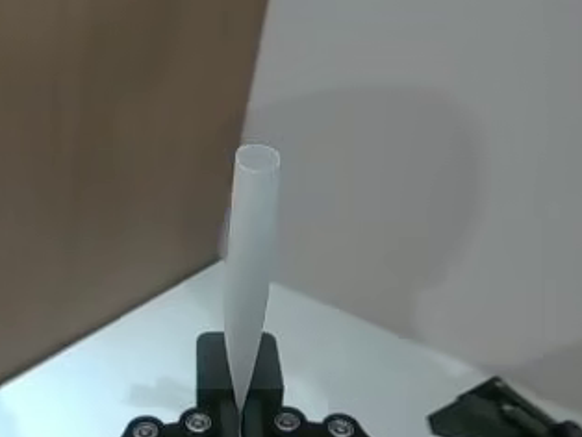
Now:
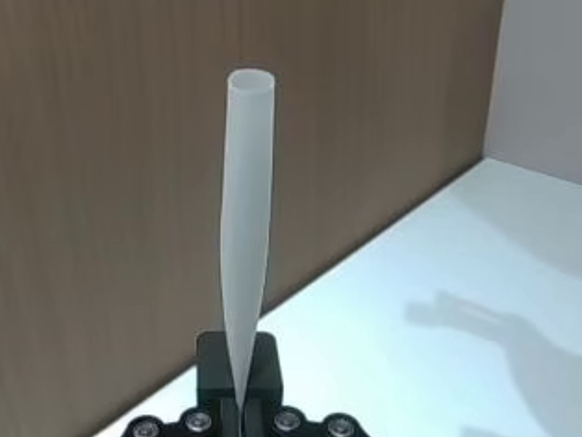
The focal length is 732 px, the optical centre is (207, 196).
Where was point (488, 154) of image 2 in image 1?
[225, 256]
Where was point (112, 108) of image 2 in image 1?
out of view
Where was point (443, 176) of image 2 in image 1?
[183, 272]
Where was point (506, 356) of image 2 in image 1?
hidden
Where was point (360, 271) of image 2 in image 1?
[95, 350]
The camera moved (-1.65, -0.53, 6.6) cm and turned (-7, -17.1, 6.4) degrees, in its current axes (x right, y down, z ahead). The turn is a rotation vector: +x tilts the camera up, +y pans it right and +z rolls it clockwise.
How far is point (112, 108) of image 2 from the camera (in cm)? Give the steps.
Same point in image 1: out of view, so can't triangulate
Estimated depth ~ 39.0 cm
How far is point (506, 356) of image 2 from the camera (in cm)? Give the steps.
Same point in image 1: hidden, so can't triangulate
Estimated depth ~ 51.2 cm
